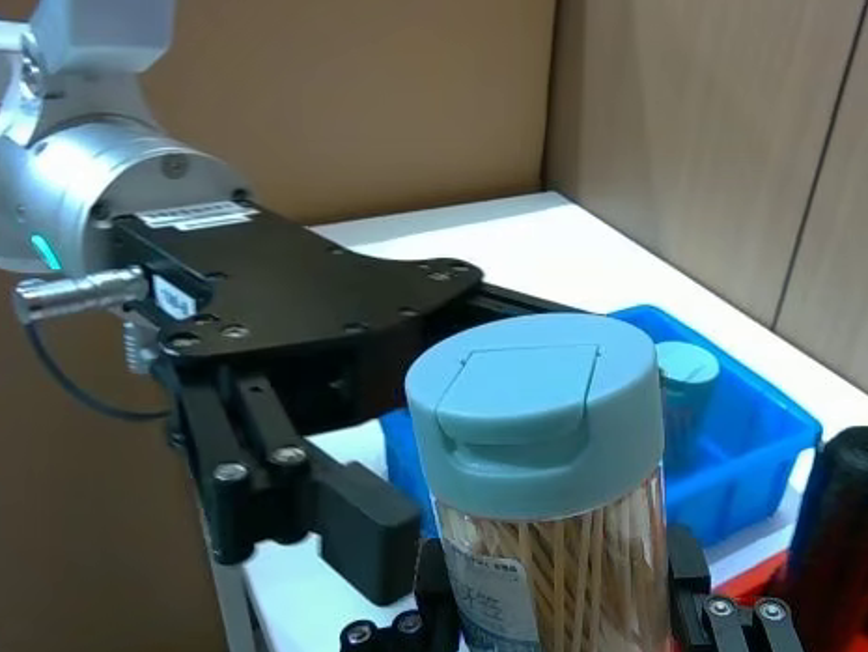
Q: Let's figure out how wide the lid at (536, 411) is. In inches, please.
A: 1.7
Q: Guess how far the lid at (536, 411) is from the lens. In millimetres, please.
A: 116
